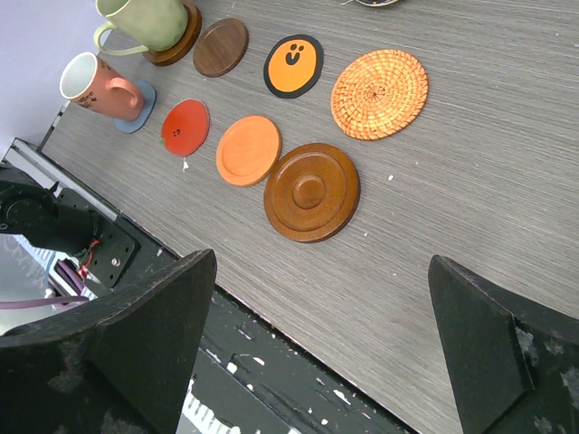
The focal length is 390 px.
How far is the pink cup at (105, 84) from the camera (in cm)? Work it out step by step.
True size ≈ 6.2 cm
Edge pixels: (92, 110), (113, 69)
Size in the image = sqrt((113 - 92)^2 + (110 - 69)^2) = 46 px
Depth = focal length * true size / size in the image = 390 * 6.2 / 46 = 52.6 cm
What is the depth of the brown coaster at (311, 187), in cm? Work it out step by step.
True size ≈ 10.8 cm
Edge pixels: (312, 144), (312, 241)
Size in the image = 241 - 144 = 97 px
Depth = focal length * true size / size in the image = 390 * 10.8 / 97 = 43.4 cm
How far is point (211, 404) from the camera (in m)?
0.41
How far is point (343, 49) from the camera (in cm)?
45.8
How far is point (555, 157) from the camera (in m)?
0.34
